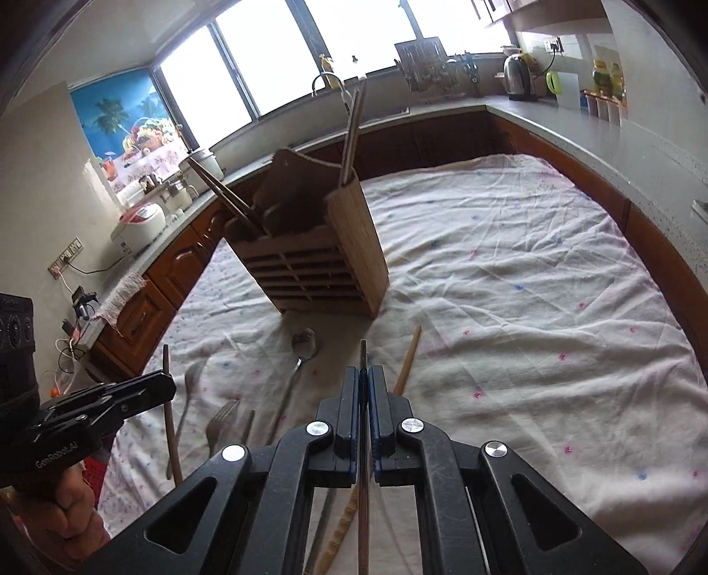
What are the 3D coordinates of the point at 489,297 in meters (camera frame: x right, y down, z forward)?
(0.131, -0.006, 0.255)

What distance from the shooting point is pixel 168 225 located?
47.65 inches

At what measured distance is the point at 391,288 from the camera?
0.314 meters

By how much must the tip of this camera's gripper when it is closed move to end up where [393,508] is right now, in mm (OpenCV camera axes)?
(23, 110, 24)

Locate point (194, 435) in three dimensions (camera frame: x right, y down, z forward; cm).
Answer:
(-19.5, 15.6, 25.1)

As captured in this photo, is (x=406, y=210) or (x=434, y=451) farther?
(x=406, y=210)

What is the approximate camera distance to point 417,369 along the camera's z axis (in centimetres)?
23.2

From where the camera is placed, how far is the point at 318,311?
0.321m

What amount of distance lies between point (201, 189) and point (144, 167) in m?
0.591

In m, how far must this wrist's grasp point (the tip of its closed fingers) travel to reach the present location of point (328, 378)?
0.136

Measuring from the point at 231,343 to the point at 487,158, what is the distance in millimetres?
563

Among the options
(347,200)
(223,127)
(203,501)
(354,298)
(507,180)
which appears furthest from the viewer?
(223,127)

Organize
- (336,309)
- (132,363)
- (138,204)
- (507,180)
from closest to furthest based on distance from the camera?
(336,309) < (507,180) < (132,363) < (138,204)

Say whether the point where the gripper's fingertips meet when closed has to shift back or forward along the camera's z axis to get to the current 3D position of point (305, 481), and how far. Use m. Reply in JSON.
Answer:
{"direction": "back", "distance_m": 0.066}

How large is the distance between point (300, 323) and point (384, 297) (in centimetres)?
10.5

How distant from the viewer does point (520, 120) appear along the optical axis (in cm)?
56.9

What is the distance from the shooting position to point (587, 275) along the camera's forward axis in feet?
0.714

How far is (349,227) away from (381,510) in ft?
0.762

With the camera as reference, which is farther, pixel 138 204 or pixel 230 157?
pixel 230 157

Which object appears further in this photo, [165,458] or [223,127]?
[223,127]

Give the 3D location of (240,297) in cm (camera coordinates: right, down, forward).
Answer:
(-19.9, -1.1, 42.4)

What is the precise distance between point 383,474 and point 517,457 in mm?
39

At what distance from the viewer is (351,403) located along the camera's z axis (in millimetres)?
90

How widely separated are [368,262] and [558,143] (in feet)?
1.812

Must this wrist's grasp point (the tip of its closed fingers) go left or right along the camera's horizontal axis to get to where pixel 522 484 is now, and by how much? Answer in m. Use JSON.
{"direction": "right", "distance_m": 0.042}

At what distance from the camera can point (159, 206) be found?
1.225 m

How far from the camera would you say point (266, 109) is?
1.597 m
